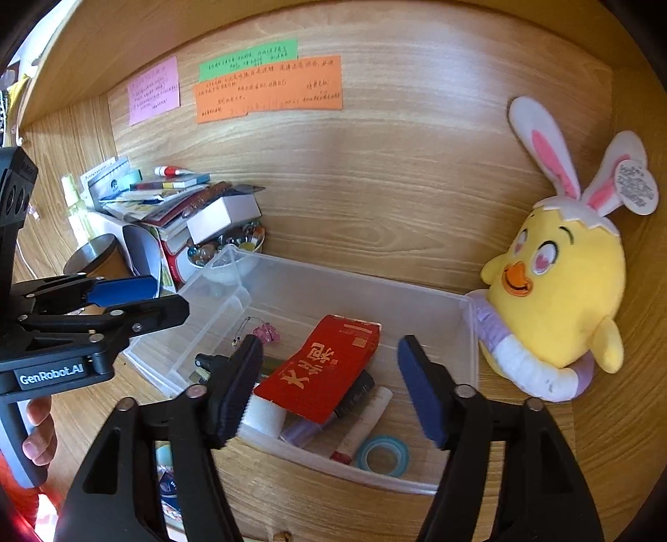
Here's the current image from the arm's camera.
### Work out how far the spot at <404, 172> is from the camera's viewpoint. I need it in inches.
10.1 in

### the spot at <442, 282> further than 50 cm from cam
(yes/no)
no

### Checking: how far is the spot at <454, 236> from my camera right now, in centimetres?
27.9 cm

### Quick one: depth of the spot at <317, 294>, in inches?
10.2 in

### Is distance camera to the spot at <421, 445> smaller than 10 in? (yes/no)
yes

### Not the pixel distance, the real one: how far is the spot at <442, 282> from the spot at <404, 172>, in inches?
6.0 in

